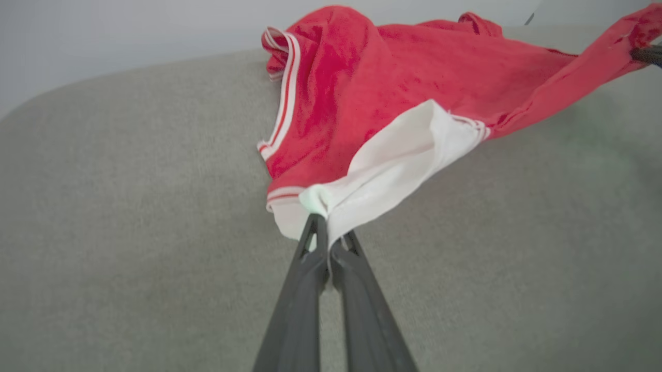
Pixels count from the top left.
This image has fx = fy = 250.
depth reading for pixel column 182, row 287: 22 centimetres
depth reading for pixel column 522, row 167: 28 centimetres
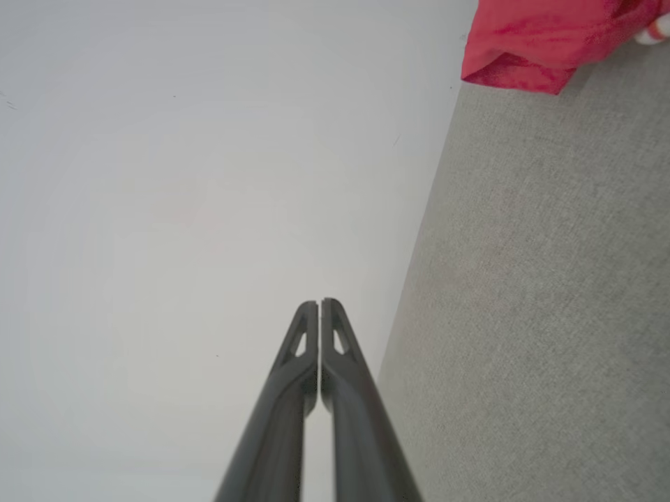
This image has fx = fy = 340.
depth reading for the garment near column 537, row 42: 17 centimetres
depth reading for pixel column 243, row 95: 49 centimetres
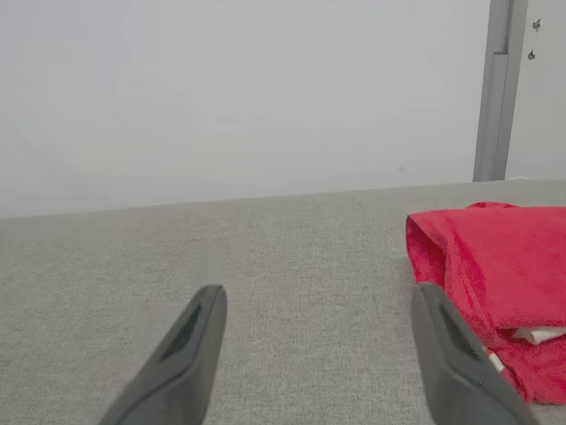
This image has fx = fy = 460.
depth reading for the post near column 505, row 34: 60 centimetres
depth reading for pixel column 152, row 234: 42 centimetres
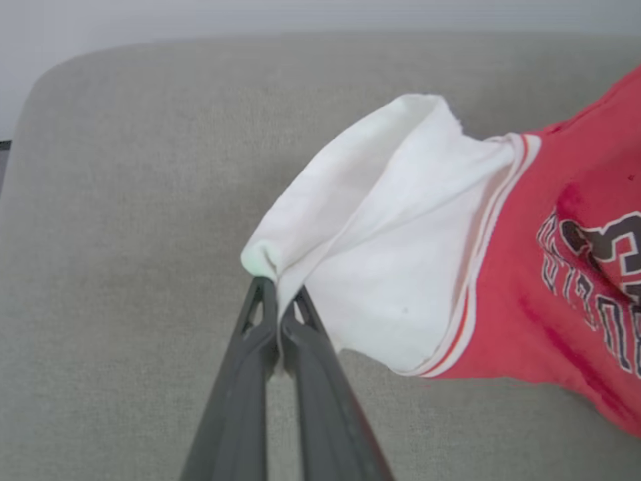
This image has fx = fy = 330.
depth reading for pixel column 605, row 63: 39 centimetres
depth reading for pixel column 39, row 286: 26 centimetres
